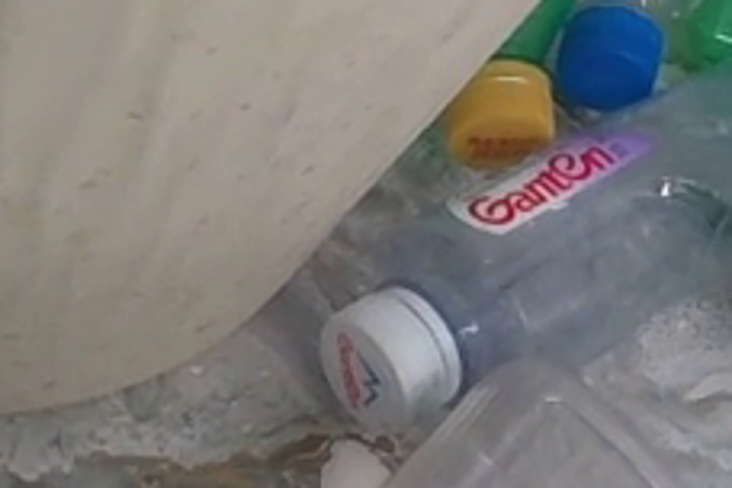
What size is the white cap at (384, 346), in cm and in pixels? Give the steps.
True span ≈ 3.0 cm
Edge pixels: (359, 299), (421, 415)
Span in pixels = √((421 - 359)² + (415 - 299)²) = 132 px
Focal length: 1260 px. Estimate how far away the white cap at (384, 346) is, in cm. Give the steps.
Depth = focal length × true span / span in pixels = 1260 × 3.0 / 132 = 28.6 cm
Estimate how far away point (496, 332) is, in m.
0.29
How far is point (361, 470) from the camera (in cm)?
31.7
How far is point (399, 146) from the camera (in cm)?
24.4
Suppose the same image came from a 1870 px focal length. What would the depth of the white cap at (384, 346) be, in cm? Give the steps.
Depth = focal length × true span / span in pixels = 1870 × 3.0 / 132 = 42.5 cm
